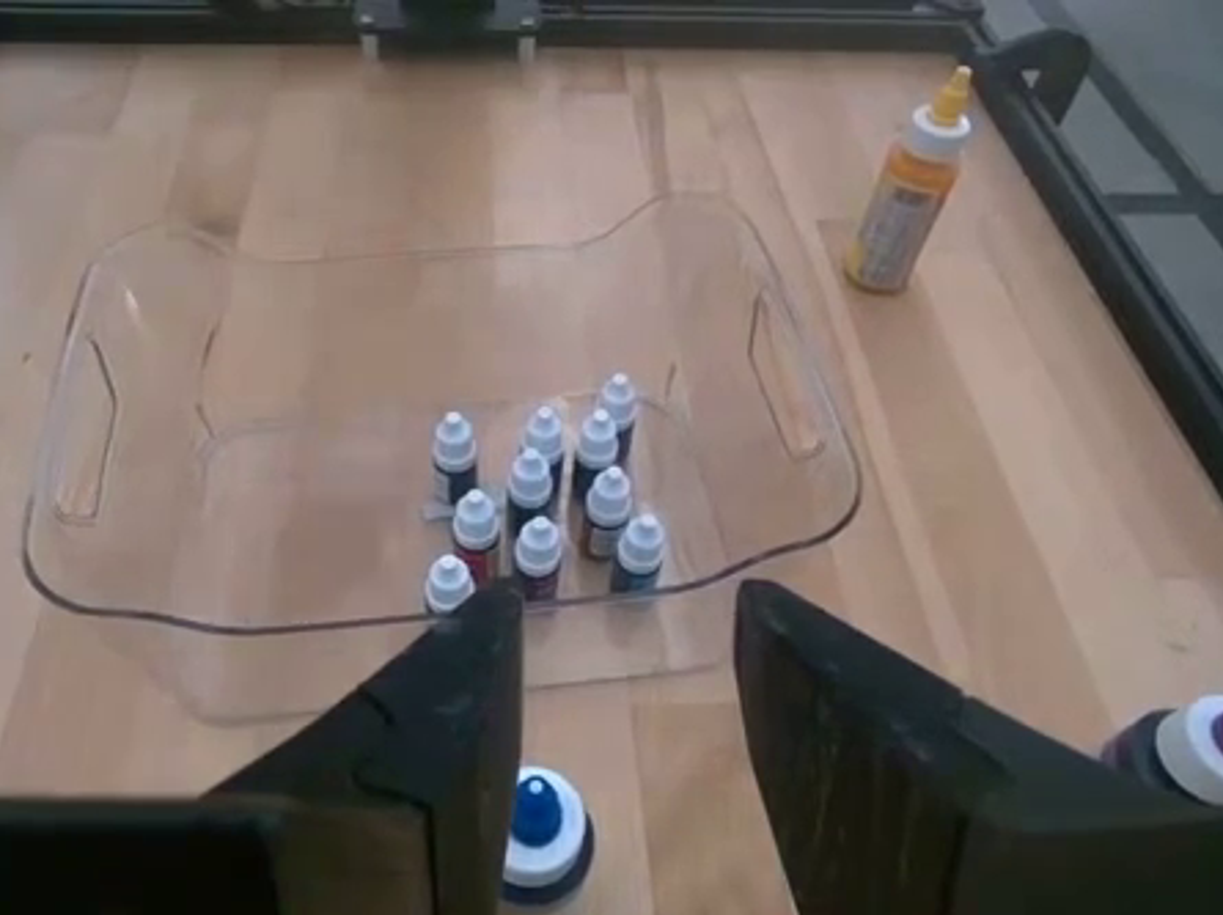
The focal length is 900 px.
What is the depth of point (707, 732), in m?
0.341
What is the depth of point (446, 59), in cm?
63.2
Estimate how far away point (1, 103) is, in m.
0.576
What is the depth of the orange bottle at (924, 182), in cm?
45.0
